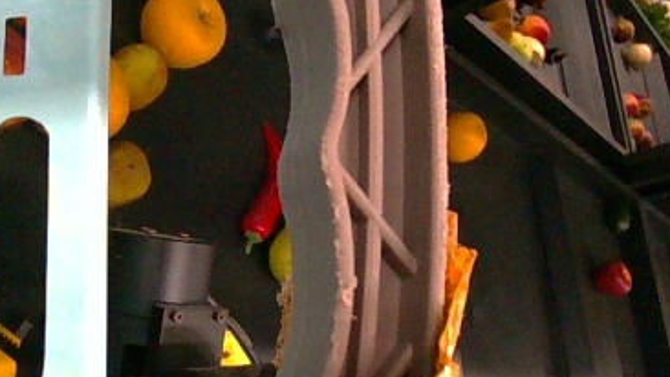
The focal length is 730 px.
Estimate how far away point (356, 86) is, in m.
0.073
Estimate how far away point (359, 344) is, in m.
0.069
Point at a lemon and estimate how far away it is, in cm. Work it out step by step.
Location: (129, 172)
Edges: (129, 143), (129, 202)
Size in pixels = 202 - 143 = 59 px
Physical size: about 4.9 cm
Depth = focal length * physical size / size in pixels = 730 * 4.9 / 59 = 60.6 cm
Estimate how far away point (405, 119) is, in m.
0.076
